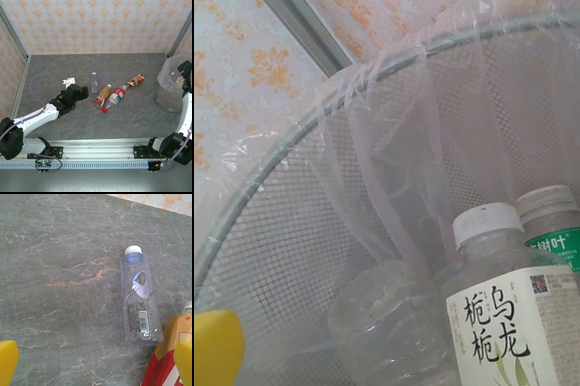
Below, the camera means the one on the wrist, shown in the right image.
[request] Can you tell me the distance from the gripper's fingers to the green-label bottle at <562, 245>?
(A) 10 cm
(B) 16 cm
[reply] (B)
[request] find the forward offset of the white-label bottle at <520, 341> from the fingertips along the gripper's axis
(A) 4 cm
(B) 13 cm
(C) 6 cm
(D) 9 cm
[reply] (C)
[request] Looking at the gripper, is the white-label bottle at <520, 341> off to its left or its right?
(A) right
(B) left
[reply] (A)
